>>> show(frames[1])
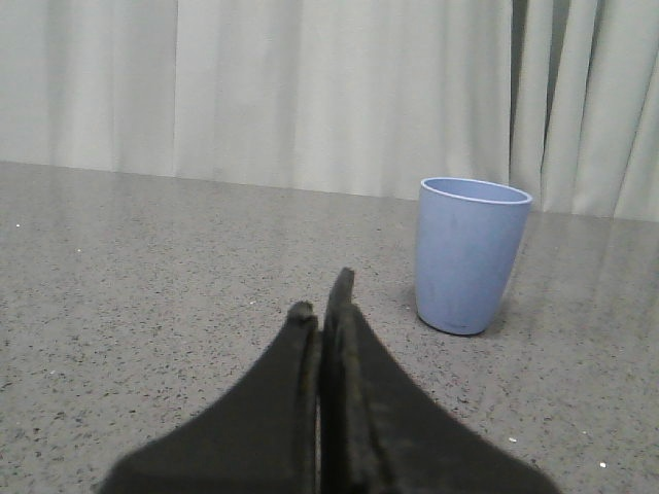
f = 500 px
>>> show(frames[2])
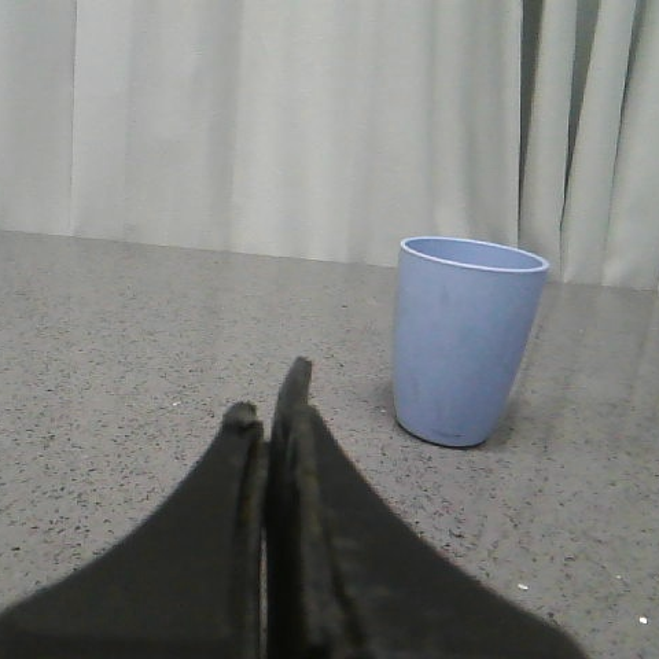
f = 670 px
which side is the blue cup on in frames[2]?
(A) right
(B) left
(A)
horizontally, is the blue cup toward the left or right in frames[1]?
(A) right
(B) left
(A)
